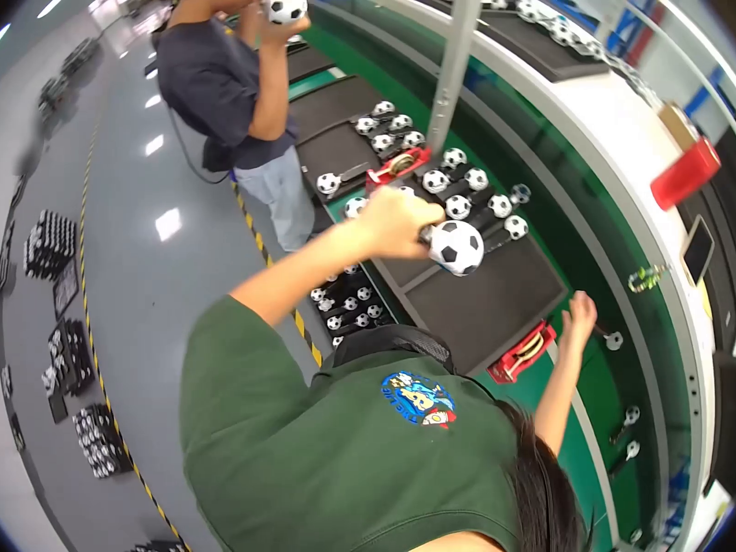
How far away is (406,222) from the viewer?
1.062 feet

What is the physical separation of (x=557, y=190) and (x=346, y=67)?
107.8 cm

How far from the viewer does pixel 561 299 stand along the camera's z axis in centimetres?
67.6

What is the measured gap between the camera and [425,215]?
0.32 meters

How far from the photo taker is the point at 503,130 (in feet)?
3.32

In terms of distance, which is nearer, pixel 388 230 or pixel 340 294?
pixel 388 230

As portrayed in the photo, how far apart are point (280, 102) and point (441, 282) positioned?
1.750 feet

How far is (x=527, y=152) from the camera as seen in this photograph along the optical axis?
980 mm

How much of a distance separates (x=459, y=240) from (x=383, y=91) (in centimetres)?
111.5

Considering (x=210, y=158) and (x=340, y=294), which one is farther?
(x=340, y=294)

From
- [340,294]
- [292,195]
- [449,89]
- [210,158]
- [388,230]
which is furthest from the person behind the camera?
[340,294]

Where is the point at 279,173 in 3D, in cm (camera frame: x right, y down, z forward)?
(-27.1, -31.9, 81.1)

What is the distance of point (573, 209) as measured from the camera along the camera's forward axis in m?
0.90

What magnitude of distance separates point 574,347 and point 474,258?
1.036ft

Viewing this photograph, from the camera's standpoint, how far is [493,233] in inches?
27.53

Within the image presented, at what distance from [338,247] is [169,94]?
0.54 metres

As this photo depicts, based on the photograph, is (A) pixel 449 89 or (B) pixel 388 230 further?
(A) pixel 449 89

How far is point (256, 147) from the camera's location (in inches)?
24.36

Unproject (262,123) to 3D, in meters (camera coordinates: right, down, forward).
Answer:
(-0.214, -0.312, 0.494)

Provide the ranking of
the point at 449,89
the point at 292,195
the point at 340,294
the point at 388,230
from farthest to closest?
1. the point at 340,294
2. the point at 292,195
3. the point at 449,89
4. the point at 388,230

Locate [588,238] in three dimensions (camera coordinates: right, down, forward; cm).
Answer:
(85.4, -14.8, 85.0)

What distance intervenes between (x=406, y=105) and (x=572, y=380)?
1213mm

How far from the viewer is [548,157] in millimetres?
1169
